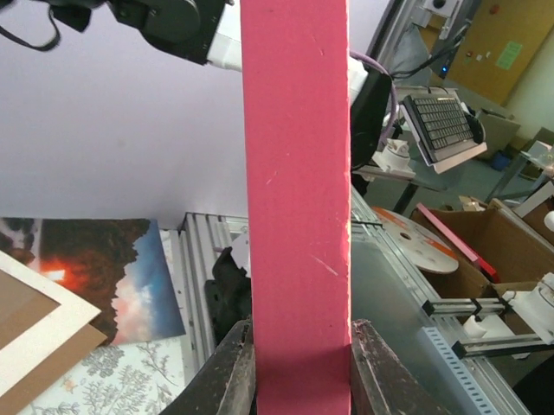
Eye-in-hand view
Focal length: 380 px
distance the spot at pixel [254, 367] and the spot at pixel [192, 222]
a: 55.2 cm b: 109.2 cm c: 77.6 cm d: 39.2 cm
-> c
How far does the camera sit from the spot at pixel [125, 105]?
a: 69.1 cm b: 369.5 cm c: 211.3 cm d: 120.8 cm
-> a
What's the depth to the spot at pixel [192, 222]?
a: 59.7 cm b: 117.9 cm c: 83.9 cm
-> c
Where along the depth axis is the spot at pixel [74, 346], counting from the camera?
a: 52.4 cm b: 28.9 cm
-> a
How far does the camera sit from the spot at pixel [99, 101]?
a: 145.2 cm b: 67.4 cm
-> b
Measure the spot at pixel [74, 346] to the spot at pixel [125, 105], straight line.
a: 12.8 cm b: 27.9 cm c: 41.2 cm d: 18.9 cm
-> c
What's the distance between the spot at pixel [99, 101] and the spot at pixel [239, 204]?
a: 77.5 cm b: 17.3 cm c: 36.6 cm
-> c
